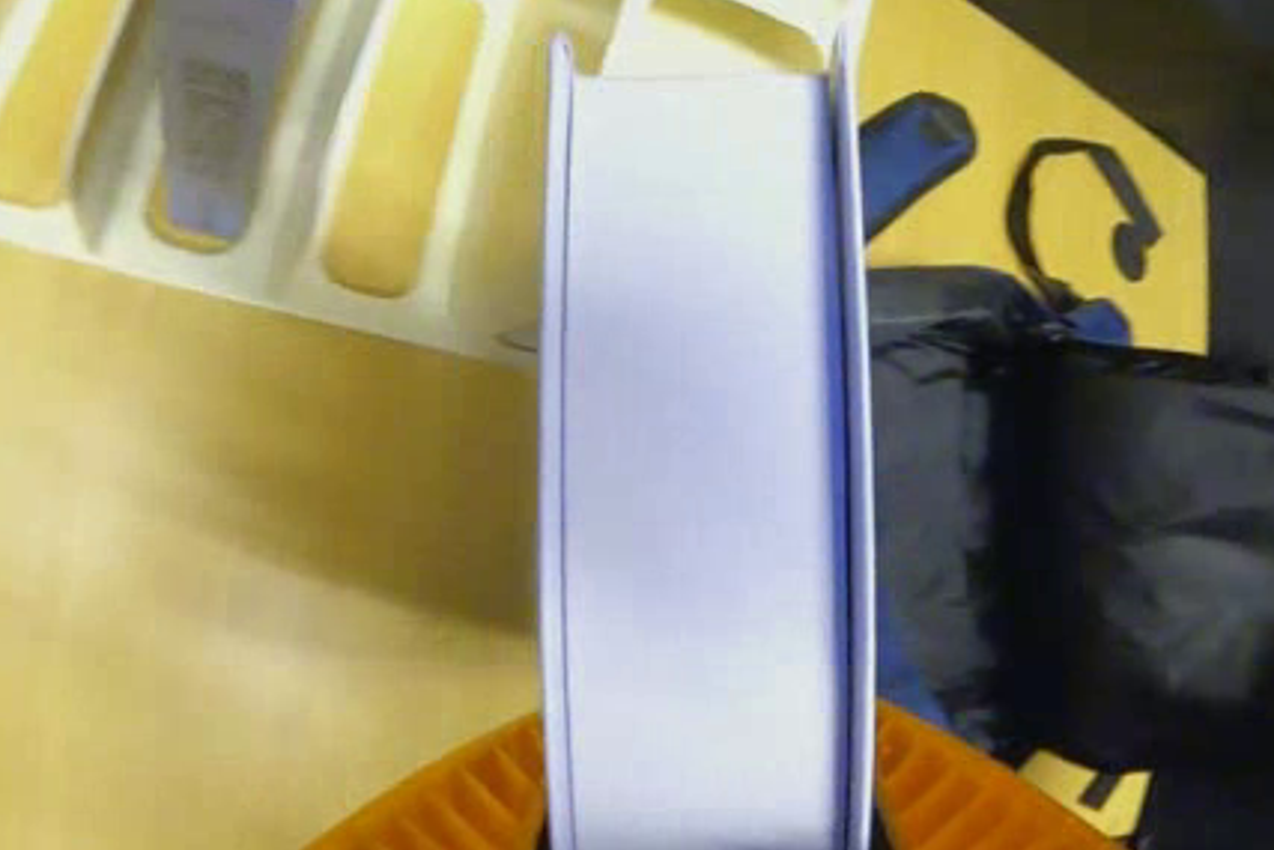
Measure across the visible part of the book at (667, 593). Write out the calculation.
Actual size: about 3.7 cm
Edge pixels: (537, 596), (871, 589)
Size in the image = sqrt((871 - 537)^2 + (596 - 589)^2) = 334 px
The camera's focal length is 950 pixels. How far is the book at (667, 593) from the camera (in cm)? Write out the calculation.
Distance = focal length * actual size / size in the image = 950 * 3.7 / 334 = 10.5 cm
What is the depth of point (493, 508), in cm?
39.2
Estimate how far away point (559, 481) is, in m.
0.101
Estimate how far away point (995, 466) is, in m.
0.521
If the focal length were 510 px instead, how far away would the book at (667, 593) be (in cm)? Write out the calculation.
Distance = focal length * actual size / size in the image = 510 * 3.7 / 334 = 5.6 cm
